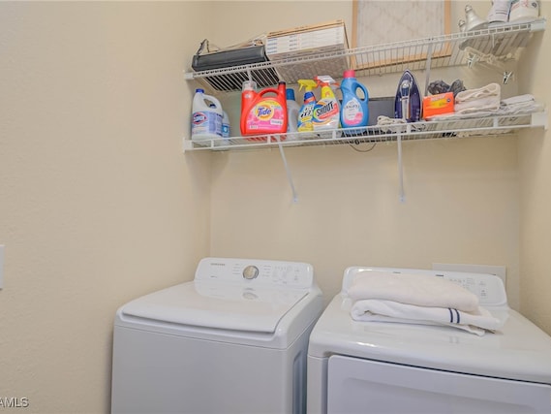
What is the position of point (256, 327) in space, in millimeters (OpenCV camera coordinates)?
(-64, 395, 1077)

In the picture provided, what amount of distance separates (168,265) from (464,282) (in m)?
1.39

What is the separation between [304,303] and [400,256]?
0.69m

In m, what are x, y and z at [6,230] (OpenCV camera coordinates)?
(-0.78, 0.07, 0.93)

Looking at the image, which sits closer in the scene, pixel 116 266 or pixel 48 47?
pixel 48 47

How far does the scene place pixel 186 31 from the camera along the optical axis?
1.83 metres

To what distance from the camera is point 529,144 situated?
1433 millimetres

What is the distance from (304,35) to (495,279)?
1.40 metres

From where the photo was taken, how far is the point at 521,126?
1.32m

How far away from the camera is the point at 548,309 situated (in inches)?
47.9

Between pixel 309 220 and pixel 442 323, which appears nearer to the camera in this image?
pixel 442 323

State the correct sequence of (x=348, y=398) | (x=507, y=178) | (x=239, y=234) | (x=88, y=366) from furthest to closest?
(x=239, y=234)
(x=507, y=178)
(x=88, y=366)
(x=348, y=398)

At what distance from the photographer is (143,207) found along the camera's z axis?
1.50m

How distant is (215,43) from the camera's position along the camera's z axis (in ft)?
7.04

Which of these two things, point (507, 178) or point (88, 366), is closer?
point (88, 366)

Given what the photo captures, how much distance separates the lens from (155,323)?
1.19 meters

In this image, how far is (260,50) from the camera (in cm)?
167

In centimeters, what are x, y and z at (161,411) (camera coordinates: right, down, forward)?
(-41, 73, 116)

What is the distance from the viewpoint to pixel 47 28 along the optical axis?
1.05 m

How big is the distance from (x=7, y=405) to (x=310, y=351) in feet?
2.93

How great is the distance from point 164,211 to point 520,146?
1738 mm

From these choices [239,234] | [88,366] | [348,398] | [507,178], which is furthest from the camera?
[239,234]

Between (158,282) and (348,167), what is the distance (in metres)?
1.18
